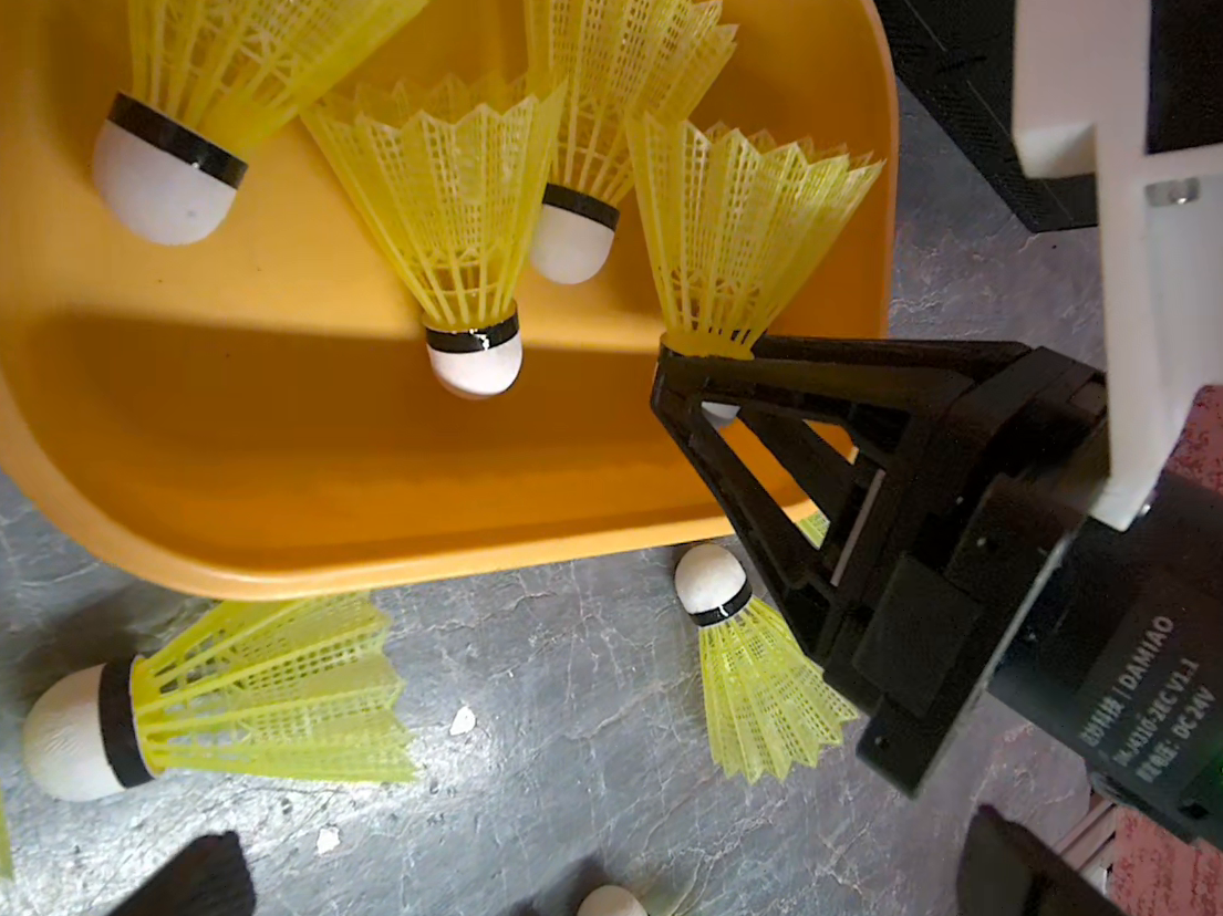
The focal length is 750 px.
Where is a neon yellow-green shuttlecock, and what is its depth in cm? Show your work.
Pixel: (266, 694)
Edge pixels: (34, 708), (402, 686)
Size in pixels = sqrt((402 - 34)**2 + (708 - 686)**2) = 369 px
True size ~ 7.7 cm
Depth = focal length * true size / size in pixels = 750 * 7.7 / 369 = 15.7 cm
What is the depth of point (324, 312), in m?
0.200
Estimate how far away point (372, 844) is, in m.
0.226
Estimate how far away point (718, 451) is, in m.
0.192
